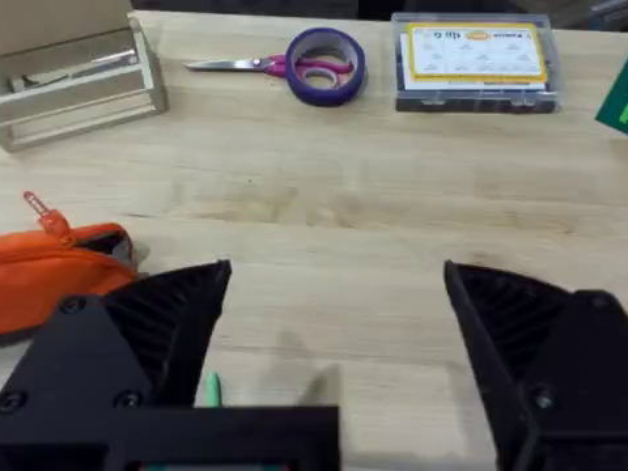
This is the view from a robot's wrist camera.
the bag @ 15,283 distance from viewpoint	41.0 centimeters
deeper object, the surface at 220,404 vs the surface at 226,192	the surface at 226,192
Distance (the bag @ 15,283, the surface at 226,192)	21.4 centimeters
